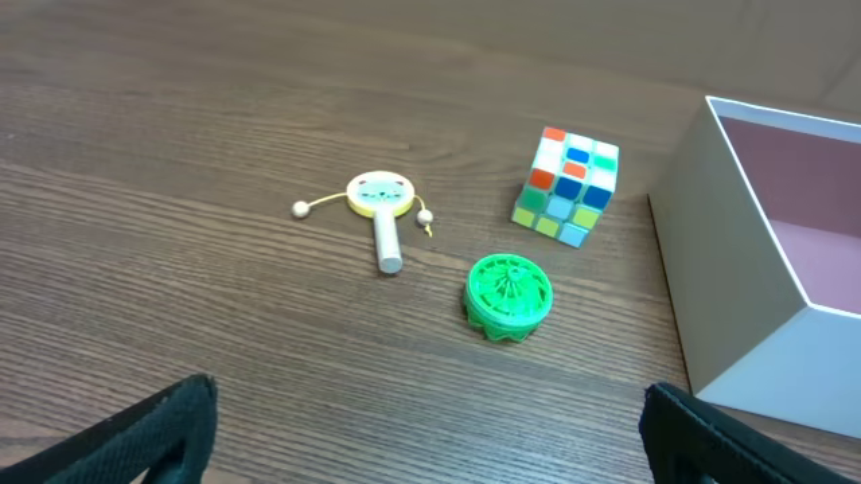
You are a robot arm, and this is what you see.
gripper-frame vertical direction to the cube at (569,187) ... Down.
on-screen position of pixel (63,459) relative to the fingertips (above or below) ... Below.
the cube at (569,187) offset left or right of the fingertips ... Right by 0.092 metres.
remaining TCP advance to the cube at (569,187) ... 0.208 metres.
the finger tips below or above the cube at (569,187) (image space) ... Below.
